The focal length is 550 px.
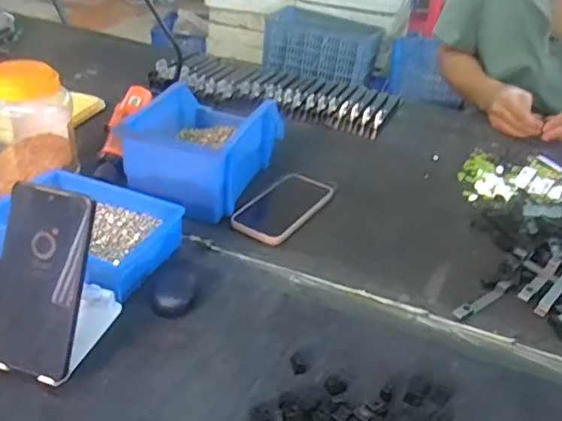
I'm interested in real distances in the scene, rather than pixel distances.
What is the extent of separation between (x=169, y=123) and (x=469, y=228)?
459 mm

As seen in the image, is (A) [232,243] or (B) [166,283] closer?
(B) [166,283]

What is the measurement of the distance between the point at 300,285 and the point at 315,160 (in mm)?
300

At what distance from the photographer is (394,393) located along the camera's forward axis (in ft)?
1.69

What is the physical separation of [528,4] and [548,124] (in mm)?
264

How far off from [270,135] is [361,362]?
16.36 inches

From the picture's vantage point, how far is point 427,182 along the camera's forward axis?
2.873 feet

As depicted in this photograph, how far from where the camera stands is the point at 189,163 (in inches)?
28.42

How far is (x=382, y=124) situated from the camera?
1036 millimetres

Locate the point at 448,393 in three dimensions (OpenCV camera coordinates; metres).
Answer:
(0.158, 0.173, 0.524)

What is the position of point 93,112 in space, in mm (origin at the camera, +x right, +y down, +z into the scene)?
(-338, -177, 1000)

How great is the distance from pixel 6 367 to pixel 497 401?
1.489 feet

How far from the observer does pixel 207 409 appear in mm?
489

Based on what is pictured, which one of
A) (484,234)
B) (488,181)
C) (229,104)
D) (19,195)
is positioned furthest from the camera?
(229,104)

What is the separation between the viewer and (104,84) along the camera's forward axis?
1.21 metres

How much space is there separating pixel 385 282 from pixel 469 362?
13.8 cm

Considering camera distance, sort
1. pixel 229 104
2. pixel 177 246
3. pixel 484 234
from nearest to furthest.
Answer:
pixel 177 246 → pixel 484 234 → pixel 229 104

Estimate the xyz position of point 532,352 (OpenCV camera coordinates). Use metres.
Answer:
(0.266, 0.150, 0.586)

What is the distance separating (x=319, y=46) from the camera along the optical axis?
103.71 inches

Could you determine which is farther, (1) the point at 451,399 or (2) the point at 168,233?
(2) the point at 168,233

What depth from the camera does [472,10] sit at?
115.9 cm

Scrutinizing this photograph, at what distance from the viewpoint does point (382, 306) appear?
626mm

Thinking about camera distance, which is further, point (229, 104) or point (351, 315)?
point (229, 104)
